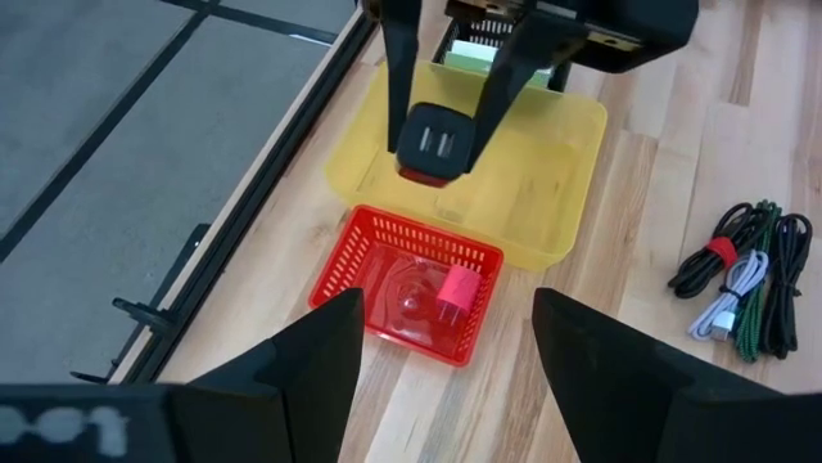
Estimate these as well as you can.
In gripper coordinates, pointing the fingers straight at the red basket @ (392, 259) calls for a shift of 3 centimeters left and 12 centimeters down.
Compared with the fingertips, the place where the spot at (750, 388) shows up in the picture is lower.
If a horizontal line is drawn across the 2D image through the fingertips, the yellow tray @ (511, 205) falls above it.
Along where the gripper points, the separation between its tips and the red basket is 31 centimeters.
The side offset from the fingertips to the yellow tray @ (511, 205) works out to 10 centimeters right.
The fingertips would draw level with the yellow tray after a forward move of 35 centimeters.
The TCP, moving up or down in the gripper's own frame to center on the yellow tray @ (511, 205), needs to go 7 centimeters down.
